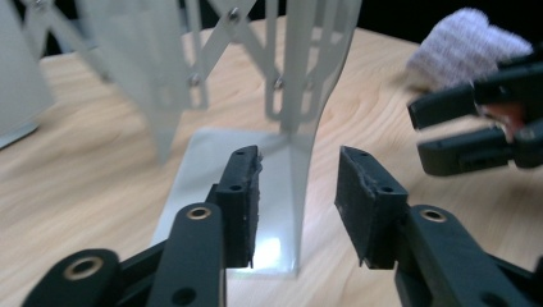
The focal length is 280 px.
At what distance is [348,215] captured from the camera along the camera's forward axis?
92 millimetres

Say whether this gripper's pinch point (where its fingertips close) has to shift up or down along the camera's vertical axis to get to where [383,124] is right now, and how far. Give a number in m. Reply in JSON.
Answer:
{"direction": "up", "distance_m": 0.037}

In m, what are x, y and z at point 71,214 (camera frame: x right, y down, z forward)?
(-0.127, 0.038, 0.174)

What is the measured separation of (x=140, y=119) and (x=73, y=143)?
0.058m

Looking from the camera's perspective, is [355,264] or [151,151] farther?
[151,151]

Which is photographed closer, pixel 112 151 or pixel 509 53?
pixel 112 151

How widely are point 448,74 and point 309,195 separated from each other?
0.245 m

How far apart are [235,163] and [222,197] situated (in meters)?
0.018

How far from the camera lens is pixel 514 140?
136 millimetres

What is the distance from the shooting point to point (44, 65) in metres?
0.346

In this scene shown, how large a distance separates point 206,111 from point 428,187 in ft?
0.686

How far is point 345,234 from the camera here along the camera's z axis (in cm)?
17.3

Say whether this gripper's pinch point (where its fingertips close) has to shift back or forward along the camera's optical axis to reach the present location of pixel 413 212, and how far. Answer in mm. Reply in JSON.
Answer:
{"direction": "back", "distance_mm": 44}

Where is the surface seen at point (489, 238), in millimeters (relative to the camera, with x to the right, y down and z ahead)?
(140, 54, 177)

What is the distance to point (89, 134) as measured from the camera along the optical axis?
23.9 cm

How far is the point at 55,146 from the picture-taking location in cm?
22.5

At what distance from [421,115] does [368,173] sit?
0.144 metres

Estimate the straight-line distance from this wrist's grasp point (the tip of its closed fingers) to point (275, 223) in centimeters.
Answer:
7.4

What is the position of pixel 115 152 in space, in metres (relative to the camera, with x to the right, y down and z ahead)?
(-0.126, -0.001, 0.223)

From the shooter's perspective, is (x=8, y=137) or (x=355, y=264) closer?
(x=355, y=264)

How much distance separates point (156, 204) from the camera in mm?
184

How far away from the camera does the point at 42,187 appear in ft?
0.624

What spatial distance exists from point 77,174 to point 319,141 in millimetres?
193

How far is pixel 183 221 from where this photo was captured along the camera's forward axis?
0.066 meters

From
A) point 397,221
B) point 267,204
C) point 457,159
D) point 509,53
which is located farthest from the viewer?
point 509,53

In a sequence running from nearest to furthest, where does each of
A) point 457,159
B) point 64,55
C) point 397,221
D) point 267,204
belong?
point 397,221
point 457,159
point 267,204
point 64,55

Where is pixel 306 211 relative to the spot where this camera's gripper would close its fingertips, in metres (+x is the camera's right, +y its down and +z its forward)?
(0.014, 0.031, 0.073)
